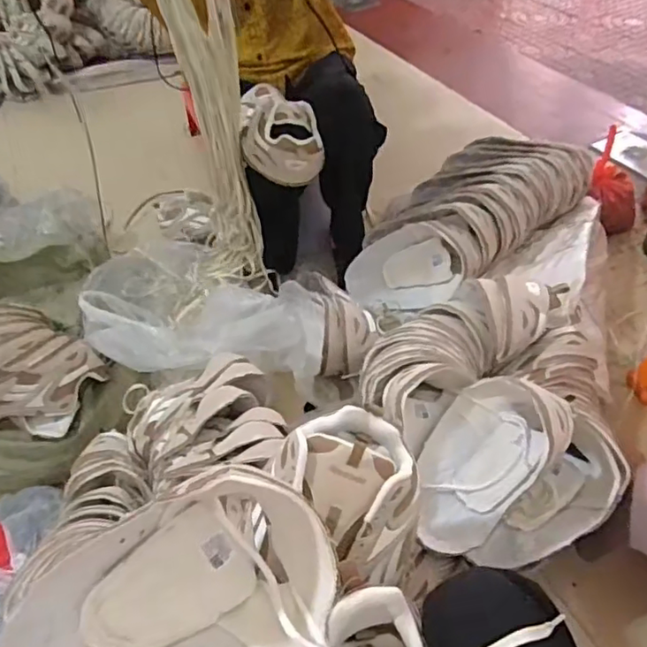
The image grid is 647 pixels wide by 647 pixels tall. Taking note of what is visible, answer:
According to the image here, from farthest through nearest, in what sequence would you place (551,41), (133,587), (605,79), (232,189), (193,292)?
(551,41)
(605,79)
(193,292)
(232,189)
(133,587)

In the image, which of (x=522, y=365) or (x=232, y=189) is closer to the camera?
(x=522, y=365)

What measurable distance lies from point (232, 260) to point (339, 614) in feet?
2.632

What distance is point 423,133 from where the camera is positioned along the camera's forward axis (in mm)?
1890

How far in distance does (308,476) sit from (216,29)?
2.308 feet

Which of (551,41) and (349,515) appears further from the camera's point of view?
(551,41)

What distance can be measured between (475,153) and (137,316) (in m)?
0.762

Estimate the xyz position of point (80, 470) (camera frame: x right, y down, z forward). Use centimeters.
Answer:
(-37.8, 22.9, 89.4)

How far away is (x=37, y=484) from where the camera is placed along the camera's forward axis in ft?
3.252

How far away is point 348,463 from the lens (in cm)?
51.6

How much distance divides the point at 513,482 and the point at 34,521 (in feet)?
2.320

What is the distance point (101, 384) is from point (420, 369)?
1.996 ft

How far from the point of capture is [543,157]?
3.672ft

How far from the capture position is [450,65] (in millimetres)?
2117

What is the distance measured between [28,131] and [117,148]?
0.868 metres

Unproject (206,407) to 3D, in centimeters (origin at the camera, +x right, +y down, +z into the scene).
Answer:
(-15.7, 11.2, 77.0)

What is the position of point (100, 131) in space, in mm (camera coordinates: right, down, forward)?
(-514, -443, 1321)

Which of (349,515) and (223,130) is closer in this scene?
(349,515)

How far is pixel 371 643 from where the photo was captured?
45.9 cm

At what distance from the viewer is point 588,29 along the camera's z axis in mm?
2180

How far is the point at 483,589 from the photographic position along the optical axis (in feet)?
1.869

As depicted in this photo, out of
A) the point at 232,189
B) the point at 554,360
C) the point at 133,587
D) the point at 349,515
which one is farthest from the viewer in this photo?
the point at 232,189

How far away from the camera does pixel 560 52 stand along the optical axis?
6.766 ft
